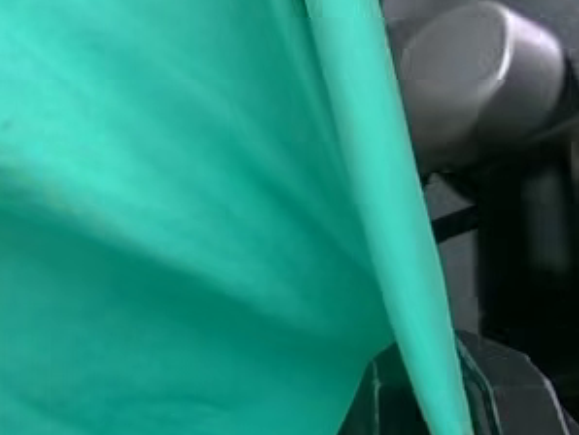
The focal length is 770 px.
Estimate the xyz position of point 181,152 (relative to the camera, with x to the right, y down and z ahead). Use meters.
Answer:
(-0.015, -0.009, 0.112)

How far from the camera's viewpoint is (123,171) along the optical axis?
0.363 ft

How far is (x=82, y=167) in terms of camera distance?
0.11 meters

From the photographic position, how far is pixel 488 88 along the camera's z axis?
0.34 meters

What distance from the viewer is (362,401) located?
0.07 metres

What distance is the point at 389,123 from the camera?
0.240 feet

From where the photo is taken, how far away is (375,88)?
0.07 meters

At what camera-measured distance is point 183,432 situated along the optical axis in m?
0.11

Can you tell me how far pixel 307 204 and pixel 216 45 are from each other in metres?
0.03

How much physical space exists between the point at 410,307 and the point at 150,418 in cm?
6.0

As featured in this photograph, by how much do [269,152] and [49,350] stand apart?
0.04 m

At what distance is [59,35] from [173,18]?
0.060 ft

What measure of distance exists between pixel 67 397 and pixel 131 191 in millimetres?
34

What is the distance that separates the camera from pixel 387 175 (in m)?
0.07

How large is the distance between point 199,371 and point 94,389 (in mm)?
17

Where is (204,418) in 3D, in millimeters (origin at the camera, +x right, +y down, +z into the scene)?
(-12, 30, 112)

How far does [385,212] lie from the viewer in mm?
71

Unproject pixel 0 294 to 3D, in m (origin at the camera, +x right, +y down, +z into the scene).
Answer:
(-0.043, 0.012, 0.119)
